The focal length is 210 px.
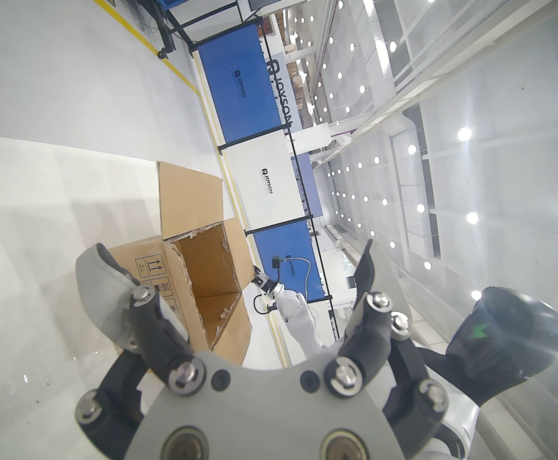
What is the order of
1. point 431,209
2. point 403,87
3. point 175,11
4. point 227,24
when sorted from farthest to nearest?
point 431,209, point 403,87, point 227,24, point 175,11

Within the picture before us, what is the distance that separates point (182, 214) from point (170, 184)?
0.197ft

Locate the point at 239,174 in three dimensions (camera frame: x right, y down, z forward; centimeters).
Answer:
(-42.7, -90.5, 319.7)

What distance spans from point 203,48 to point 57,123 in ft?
9.373

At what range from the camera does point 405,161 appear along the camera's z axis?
16.603 feet

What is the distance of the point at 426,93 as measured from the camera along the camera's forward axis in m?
4.022

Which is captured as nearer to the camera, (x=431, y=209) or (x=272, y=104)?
(x=272, y=104)

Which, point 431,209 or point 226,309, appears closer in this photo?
point 226,309

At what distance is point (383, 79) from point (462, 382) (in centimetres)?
582.4

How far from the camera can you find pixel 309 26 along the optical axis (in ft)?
20.003

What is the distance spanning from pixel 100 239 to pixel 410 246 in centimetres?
673.7

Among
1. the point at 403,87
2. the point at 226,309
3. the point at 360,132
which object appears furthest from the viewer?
the point at 360,132

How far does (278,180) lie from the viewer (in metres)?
3.129

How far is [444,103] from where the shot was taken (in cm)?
380.1

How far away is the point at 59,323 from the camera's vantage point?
27.4 cm

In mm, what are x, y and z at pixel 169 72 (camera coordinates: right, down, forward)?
(-1050, -1741, 2160)

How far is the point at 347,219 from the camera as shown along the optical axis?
24.379ft

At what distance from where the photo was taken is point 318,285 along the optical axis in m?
3.536

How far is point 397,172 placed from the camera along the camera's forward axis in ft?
17.519

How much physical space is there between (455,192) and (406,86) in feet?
7.595

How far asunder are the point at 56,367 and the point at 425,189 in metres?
6.097

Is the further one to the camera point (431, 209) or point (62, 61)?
point (431, 209)

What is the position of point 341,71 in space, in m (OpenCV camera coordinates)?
(2.173, -4.729, 5.856)
